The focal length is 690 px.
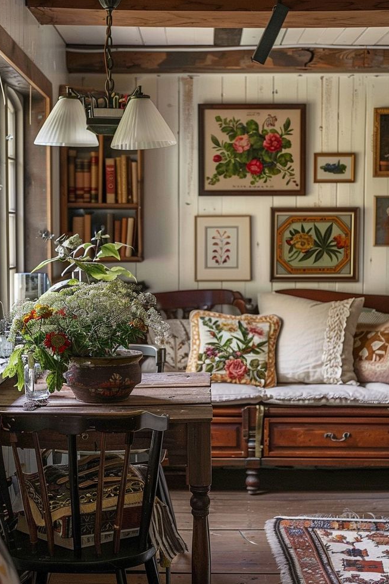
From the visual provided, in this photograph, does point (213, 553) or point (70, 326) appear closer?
point (70, 326)

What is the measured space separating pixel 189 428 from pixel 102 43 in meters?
2.91

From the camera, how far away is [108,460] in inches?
97.1

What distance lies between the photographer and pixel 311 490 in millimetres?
3925

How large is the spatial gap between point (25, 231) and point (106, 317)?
1.56 meters

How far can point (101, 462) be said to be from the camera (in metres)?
1.99

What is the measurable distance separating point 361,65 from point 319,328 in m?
1.74

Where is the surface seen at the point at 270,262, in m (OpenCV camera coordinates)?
(0.52, -0.20, 4.70)

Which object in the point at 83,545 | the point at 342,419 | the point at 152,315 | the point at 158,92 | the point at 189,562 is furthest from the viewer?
the point at 158,92

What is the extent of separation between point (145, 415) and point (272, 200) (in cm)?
290

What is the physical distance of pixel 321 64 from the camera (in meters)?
4.43

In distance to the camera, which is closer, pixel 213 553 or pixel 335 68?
pixel 213 553

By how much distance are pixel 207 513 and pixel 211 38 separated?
2993 mm

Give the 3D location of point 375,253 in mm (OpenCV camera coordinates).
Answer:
(1235, -264, 4697)

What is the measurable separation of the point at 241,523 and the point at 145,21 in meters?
2.58

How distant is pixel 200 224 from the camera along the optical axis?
4.67 m

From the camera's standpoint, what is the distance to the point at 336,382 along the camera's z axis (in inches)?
159

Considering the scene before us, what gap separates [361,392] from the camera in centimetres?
390

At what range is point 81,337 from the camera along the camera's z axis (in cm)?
243

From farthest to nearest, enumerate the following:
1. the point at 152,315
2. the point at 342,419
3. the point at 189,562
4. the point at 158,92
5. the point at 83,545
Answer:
1. the point at 158,92
2. the point at 342,419
3. the point at 189,562
4. the point at 152,315
5. the point at 83,545

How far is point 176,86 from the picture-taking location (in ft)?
15.1

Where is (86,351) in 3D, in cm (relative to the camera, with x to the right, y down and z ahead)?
(-39, 21, 246)
